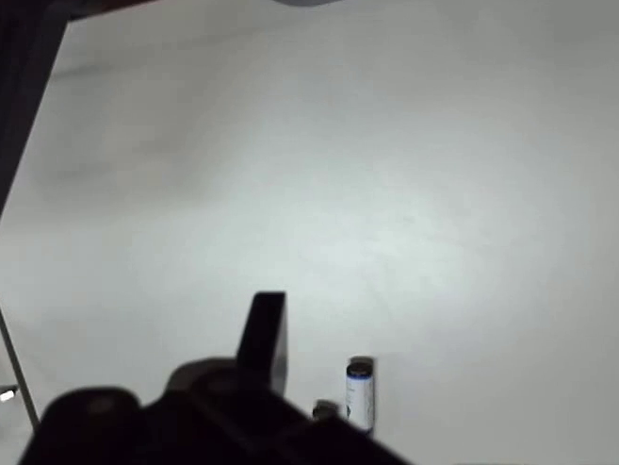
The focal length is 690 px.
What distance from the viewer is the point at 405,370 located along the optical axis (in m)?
0.62

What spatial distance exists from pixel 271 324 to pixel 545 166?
1.549ft

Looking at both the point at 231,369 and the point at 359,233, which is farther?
the point at 359,233

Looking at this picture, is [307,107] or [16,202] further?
[16,202]

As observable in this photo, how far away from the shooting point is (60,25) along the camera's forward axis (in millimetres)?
355

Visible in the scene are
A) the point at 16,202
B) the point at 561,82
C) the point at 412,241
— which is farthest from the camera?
the point at 16,202

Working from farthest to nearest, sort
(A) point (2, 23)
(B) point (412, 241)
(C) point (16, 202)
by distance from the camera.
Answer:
(C) point (16, 202)
(B) point (412, 241)
(A) point (2, 23)

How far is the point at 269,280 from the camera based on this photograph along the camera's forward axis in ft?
2.05

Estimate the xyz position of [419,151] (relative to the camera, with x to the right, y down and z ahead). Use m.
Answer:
(0.092, -0.068, 0.574)

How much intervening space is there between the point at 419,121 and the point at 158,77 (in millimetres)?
226

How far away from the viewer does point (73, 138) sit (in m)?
0.63

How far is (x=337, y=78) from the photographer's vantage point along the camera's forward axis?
0.57 m

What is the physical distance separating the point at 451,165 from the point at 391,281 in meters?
0.11

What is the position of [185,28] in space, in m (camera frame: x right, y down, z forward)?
(-0.103, -0.170, 0.588)

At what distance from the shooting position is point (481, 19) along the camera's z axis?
54.2 centimetres

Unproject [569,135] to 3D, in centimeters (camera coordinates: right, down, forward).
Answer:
(21.0, -7.9, 55.0)

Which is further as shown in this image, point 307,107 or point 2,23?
point 307,107

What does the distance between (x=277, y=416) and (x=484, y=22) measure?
0.50 m

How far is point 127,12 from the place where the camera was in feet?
1.95

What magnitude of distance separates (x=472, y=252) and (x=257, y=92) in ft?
0.75

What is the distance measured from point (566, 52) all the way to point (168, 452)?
51.2cm

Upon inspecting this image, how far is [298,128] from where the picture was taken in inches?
23.19

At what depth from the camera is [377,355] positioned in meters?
0.62
